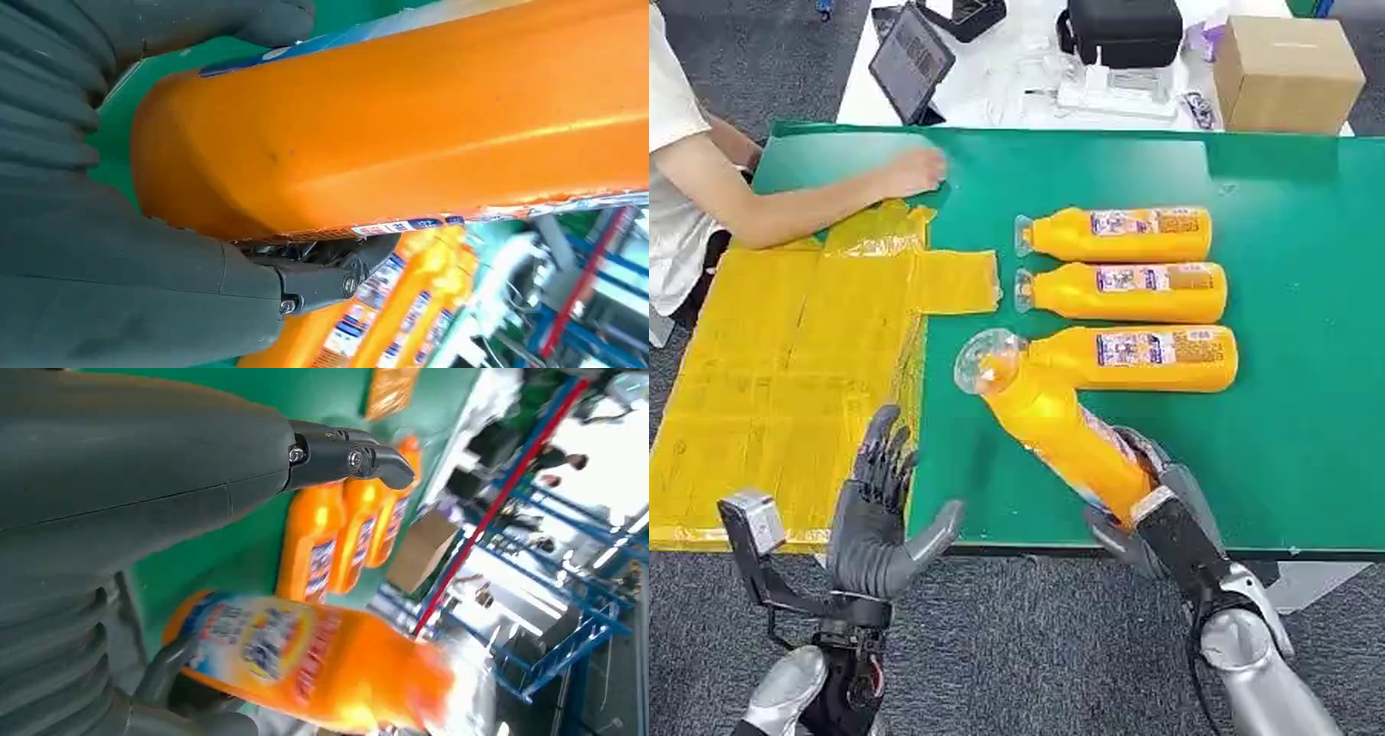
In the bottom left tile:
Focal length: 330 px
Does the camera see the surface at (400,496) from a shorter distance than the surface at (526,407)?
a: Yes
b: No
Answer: a
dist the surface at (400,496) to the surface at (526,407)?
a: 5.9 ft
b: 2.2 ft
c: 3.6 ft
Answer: a
